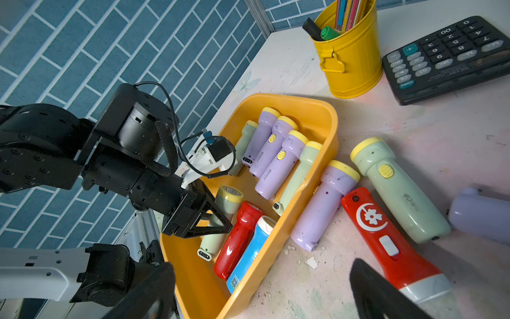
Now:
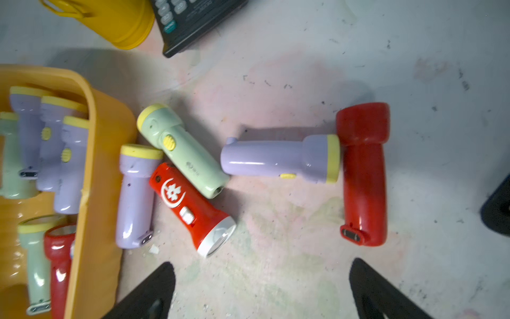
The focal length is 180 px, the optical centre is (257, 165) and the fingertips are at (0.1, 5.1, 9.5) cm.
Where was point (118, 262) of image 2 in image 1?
[277, 255]
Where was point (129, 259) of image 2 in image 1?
[282, 258]
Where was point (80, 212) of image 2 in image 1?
[294, 196]
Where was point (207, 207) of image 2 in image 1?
[412, 250]
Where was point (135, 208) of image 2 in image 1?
[322, 215]
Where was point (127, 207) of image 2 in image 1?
[317, 210]
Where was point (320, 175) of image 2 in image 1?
out of view
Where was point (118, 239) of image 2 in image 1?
[296, 234]
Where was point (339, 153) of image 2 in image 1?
out of view
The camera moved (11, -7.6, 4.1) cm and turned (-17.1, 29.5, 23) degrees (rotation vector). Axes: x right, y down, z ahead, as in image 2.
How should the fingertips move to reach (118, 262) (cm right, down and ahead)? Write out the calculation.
Match in image 1: (277, 255)
Lens distortion: small
Corrected for the turn = (277, 255) rotated by (17.1, -29.5, -23) degrees = (207, 202)
Shift in x = 207 - 118 = 89 px
Pixels from centre = 207 - 257 = -50 px
Depth = (focal length * move right - pixels from centre * move ahead) / shift = (180 * 11 - (-50) * 4.1) / 89 = (1980 - (-205)) / 89 = 2185 / 89 = 24.6 cm
Right of the camera: about -19.2 cm
Down from the camera: about 12.5 cm
Offset = (right, down, depth) - fingertips = (-19.2, 12.5, 24.6) - (0.1, 5.1, 9.5) = (-19.3, 7.4, 15.1) cm
Between the fingers? no
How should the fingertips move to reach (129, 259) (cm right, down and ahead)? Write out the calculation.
Match in image 1: (282, 258)
Lens distortion: small
Corrected for the turn = (282, 258) rotated by (17.1, -29.5, -23) degrees = (213, 201)
Shift in x = 213 - 129 = 84 px
Pixels from centre = 213 - 257 = -44 px
Depth = (focal length * move right - pixels from centre * move ahead) / shift = (180 * 11 - (-44) * 4.1) / 84 = (1980 - (-180.4)) / 84 = 2160.4 / 84 = 25.7 cm
Right of the camera: about -18.4 cm
Down from the camera: about 12.6 cm
Offset = (right, down, depth) - fingertips = (-18.4, 12.6, 25.7) - (0.1, 5.1, 9.5) = (-18.5, 7.5, 16.2) cm
Between the fingers? no
